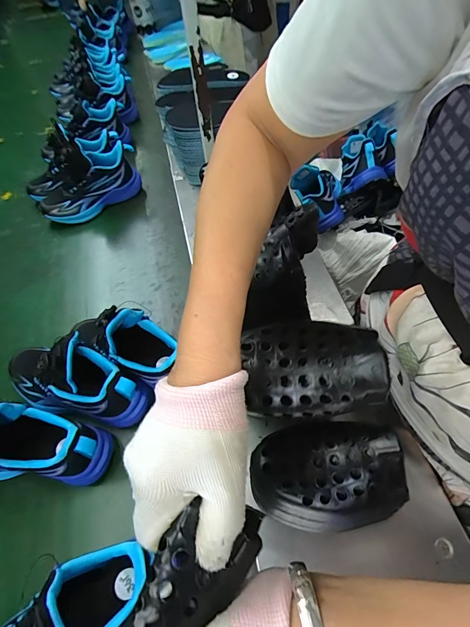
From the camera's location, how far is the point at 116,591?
0.367 meters

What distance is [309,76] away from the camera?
0.219 m

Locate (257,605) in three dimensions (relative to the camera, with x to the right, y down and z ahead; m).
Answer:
(0.013, 0.168, 0.197)

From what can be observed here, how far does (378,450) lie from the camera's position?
0.323m

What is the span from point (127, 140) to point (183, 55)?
617mm

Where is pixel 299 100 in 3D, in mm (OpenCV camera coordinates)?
(43, -142, 228)

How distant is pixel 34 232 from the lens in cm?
80.9

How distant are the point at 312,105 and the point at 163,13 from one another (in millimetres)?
1916

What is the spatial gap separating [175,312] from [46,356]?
0.746 ft

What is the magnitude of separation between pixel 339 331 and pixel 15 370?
48.5cm

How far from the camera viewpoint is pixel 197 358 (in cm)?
20.9

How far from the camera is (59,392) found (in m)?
0.439

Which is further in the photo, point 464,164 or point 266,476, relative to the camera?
point 266,476

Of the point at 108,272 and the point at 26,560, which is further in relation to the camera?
the point at 108,272

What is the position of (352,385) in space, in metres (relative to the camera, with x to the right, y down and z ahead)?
(0.088, 0.054, 0.256)

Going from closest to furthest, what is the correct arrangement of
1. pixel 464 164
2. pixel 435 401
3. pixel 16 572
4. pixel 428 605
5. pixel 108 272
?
pixel 464 164 → pixel 428 605 → pixel 435 401 → pixel 16 572 → pixel 108 272

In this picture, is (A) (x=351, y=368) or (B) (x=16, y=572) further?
(B) (x=16, y=572)

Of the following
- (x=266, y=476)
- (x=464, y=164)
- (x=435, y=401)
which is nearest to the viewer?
(x=464, y=164)

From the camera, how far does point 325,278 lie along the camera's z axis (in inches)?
23.89

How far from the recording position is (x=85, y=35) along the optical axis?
1.368m

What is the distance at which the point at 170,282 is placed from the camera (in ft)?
2.160

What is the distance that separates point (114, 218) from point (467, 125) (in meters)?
0.811

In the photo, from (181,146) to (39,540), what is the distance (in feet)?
2.406
